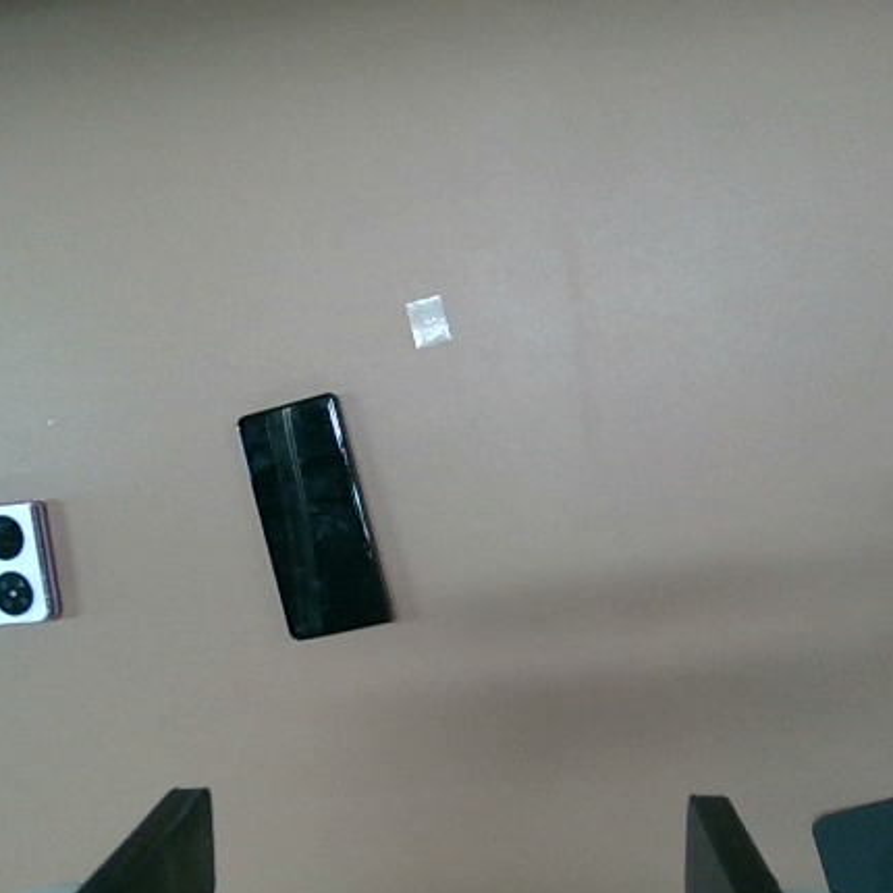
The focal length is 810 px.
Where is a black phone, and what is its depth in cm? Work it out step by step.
Position in the image: (295, 445)
Endpoints: (285, 406), (342, 629)
Apparent size = √((342 − 285)² + (629 − 406)²) = 230 px
Real size ≈ 15.4 cm
Distance = focal length × real size ÷ apparent size = 810 × 15.4 ÷ 230 = 54.2 cm
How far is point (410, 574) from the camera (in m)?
0.54
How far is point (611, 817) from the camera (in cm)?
54.0
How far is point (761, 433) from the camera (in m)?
0.50
